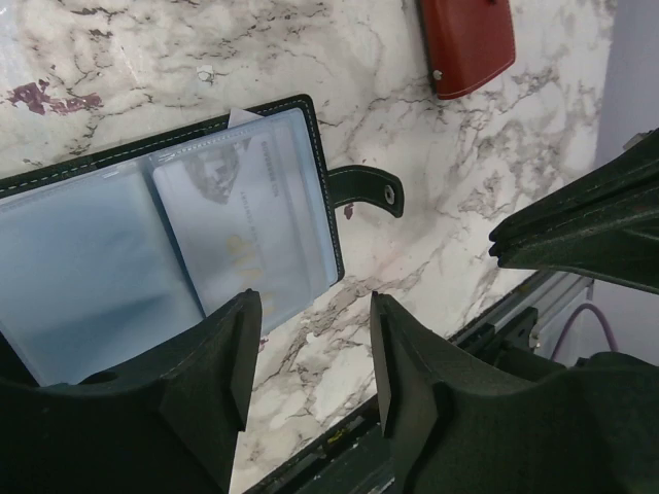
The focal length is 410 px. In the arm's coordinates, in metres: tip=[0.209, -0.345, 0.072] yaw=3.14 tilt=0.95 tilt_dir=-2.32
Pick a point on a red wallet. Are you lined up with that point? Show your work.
Red wallet: at (469, 41)
Going straight down, the gripper lands at: (247, 277)
Gap right in the image ≈ 0.151 m
Gap up in the image ≈ 0.121 m
Image right, in the arm's axes = (cos(yaw), sin(yaw)) = (cos(3.14), sin(3.14)) = (-1.000, 0.002)
Image up, in the arm's axes = (-sin(yaw), cos(yaw)) = (-0.002, -1.000)
Move = gap right * image right + gap up * image up = 0.151 * (-1.000, 0.002) + 0.121 * (-0.002, -1.000) = (-0.151, -0.121) m
Target = tip + move = (0.209, -0.345) + (-0.151, -0.121) = (0.058, -0.466) m
Length of the move = sqrt((-0.151)^2 + (-0.121)^2) = 0.193 m
Lined up (within 0.02 m)? 0.193 >= 0.02, so no
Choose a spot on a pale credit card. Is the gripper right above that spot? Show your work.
Pale credit card: at (252, 221)
Going straight down, the gripper lands at: (247, 277)
Gap right in the image ≈ 0.004 m
Gap up in the image ≈ 0.025 m
Image right, in the arm's axes = (cos(yaw), sin(yaw)) = (cos(3.14), sin(3.14)) = (-1.000, 0.002)
Image up, in the arm's axes = (-sin(yaw), cos(yaw)) = (-0.002, -1.000)
Move = gap right * image right + gap up * image up = 0.004 * (-1.000, 0.002) + 0.025 * (-0.002, -1.000) = (-0.004, -0.025) m
Target = tip + move = (0.209, -0.345) + (-0.004, -0.025) = (0.205, -0.370) m
Length of the move = sqrt((-0.004)^2 + (-0.025)^2) = 0.025 m
Lined up (within 0.02 m)? 0.025 >= 0.02, so no
